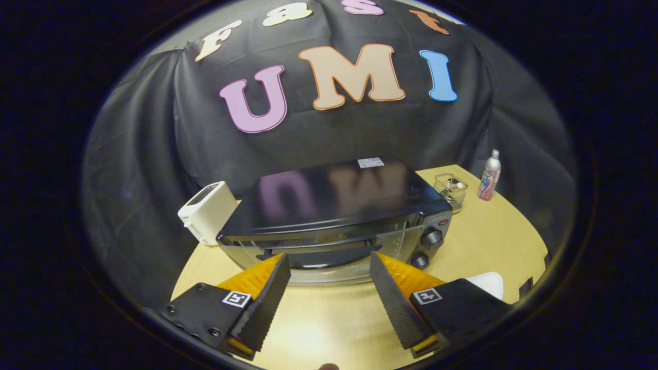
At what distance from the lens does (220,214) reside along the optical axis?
1.402 feet

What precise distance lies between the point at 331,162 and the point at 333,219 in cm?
49.4

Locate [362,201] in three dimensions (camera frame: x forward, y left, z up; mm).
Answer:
(207, -36, -14)

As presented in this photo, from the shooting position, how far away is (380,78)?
0.453 meters

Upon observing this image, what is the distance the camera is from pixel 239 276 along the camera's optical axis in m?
0.090

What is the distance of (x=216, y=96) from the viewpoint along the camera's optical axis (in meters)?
0.461

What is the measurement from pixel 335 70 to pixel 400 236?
23.76 inches

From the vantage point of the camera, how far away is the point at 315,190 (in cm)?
25.2

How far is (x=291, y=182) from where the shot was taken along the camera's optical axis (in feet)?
0.975

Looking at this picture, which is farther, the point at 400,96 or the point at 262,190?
the point at 400,96

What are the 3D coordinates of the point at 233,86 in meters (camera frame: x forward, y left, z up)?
(0.446, 0.393, 0.480)

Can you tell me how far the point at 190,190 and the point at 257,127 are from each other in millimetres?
548

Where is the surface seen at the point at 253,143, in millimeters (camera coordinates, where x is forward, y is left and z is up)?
(597, 317, 221)

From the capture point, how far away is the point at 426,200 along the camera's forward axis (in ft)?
0.613

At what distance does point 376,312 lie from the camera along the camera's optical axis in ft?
0.666

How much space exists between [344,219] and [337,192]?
6.5cm

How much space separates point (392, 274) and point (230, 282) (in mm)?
112

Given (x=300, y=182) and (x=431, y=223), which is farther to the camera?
(x=300, y=182)

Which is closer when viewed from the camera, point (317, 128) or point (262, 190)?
point (262, 190)

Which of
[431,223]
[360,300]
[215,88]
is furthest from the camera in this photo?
[215,88]

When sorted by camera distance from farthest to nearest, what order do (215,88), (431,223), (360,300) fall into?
(215,88)
(360,300)
(431,223)

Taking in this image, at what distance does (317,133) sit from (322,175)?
35.1 centimetres

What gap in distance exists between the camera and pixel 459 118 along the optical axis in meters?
0.525
